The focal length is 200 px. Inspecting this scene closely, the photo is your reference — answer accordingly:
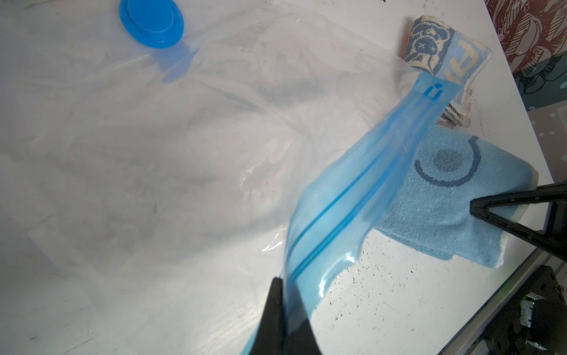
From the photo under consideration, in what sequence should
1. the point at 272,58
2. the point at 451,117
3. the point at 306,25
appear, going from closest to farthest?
the point at 272,58
the point at 306,25
the point at 451,117

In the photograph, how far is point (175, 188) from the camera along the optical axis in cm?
18.7

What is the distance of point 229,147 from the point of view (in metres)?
0.207

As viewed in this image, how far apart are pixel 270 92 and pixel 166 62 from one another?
0.109 metres

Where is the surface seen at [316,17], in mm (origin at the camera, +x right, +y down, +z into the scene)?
(46, -195, 267)

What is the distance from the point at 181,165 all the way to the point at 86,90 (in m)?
0.099

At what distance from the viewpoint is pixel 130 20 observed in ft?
0.604

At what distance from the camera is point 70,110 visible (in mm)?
170

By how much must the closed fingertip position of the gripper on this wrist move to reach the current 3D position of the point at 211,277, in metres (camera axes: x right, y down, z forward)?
(-0.067, 0.041, 0.091)

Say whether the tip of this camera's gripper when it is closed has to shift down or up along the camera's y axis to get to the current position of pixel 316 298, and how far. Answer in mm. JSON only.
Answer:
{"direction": "down", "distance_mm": 76}

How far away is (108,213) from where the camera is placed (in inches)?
6.63

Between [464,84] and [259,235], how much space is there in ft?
1.236

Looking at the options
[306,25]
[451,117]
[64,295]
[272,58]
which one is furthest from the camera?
[451,117]

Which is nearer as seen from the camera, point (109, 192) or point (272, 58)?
point (109, 192)

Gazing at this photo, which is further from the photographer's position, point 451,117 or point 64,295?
point 451,117

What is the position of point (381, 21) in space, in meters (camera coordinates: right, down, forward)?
(0.152, -0.218, 0.306)

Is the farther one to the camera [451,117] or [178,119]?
[451,117]

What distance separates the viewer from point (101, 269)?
162 mm

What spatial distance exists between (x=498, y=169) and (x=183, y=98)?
339mm

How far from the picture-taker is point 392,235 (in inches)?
9.78

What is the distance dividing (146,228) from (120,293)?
0.165 ft

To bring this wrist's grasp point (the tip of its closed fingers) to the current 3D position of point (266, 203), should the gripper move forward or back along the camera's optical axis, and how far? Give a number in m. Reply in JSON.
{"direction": "forward", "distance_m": 0.117}

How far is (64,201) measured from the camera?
0.527 feet

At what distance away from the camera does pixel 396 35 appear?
31.3cm

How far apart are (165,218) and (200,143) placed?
0.238ft

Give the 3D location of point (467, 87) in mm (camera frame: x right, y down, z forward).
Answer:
(291, -126, 313)

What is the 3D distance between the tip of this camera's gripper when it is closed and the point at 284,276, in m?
0.129
